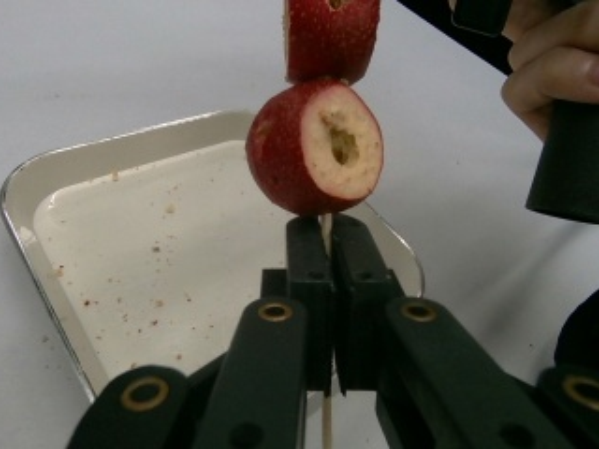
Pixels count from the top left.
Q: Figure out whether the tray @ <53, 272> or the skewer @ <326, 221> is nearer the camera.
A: The skewer.
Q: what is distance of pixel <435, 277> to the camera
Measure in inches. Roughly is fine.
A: 9 inches.
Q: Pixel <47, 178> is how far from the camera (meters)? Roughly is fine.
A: 0.18 meters.
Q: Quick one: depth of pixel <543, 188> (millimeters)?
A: 131 millimeters.
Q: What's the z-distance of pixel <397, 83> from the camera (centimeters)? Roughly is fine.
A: 36 centimeters.
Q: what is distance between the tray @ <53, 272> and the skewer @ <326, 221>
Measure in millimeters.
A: 125 millimeters.
